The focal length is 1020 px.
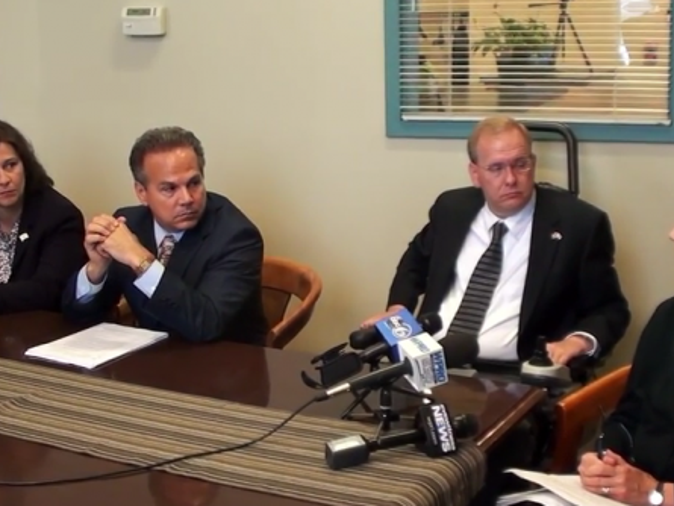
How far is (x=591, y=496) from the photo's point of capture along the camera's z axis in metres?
1.77

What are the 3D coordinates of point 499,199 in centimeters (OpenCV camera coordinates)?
(42, -14, 262)

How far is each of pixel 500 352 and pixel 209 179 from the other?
149 centimetres

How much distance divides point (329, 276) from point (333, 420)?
69.1 inches

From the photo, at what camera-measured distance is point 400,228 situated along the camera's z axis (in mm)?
3365

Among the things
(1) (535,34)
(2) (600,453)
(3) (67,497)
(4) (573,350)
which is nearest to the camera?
(3) (67,497)

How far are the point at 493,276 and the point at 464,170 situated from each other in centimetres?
62

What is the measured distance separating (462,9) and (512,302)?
3.31 feet

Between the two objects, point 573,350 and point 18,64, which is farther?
point 18,64

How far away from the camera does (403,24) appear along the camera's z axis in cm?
322

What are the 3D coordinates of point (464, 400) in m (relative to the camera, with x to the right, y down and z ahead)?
(0.23, 0.27, 1.88)

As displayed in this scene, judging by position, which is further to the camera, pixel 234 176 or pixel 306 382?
pixel 234 176

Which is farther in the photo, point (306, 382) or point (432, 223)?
point (432, 223)

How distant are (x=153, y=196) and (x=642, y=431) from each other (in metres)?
1.30

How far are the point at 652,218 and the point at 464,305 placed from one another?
673 mm

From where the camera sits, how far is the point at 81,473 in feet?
5.32

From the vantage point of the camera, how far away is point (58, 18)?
390 cm

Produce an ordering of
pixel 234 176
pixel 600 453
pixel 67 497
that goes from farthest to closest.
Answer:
pixel 234 176, pixel 600 453, pixel 67 497

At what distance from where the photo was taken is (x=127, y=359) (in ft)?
7.23

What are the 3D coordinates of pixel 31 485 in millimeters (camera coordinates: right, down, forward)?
(-467, 355, 1586)

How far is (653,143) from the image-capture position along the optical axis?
2.88 m

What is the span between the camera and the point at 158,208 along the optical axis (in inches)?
101

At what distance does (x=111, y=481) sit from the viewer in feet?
5.22
